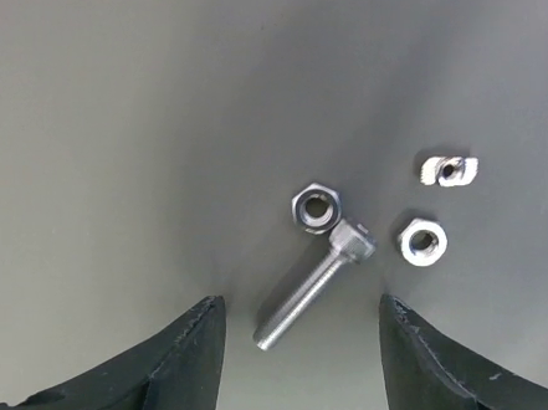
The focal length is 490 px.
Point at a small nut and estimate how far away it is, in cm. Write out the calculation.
Pixel: (317, 210)
Endpoints: (316, 183), (316, 234)
Apparent span = 234 - 183 = 51 px
Real span ≈ 1.5 cm
Depth = focal length × real span / apparent span = 490 × 1.5 / 51 = 14.4 cm
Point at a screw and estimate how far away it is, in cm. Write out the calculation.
Pixel: (353, 244)
Endpoints: (253, 340), (364, 229)
Apparent span = √((364 - 253)² + (340 - 229)²) = 157 px
Real span ≈ 5.0 cm
Depth = focal length × real span / apparent span = 490 × 5.0 / 157 = 15.6 cm
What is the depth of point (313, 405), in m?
0.162
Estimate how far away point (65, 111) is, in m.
0.136
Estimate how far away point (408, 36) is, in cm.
12.9
